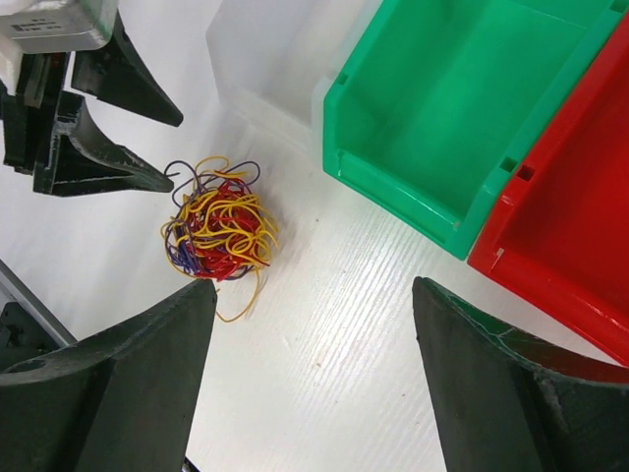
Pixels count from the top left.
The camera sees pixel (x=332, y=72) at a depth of 27 cm.
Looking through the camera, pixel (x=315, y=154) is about 31 cm away.
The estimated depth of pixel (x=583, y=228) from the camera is 26 cm.
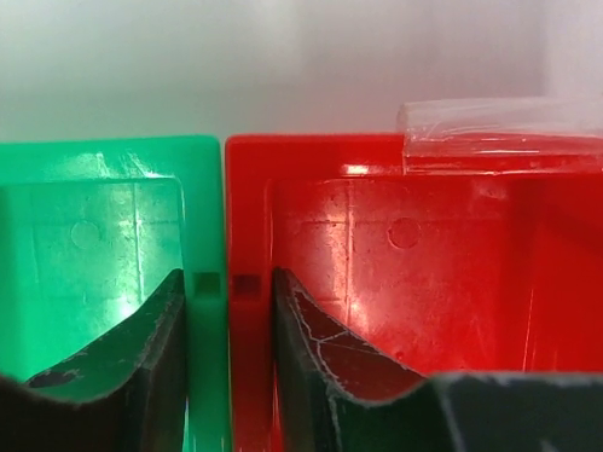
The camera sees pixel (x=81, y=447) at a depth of 5 cm.
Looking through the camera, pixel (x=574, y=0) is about 19 cm away.
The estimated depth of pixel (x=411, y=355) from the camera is 21 cm.
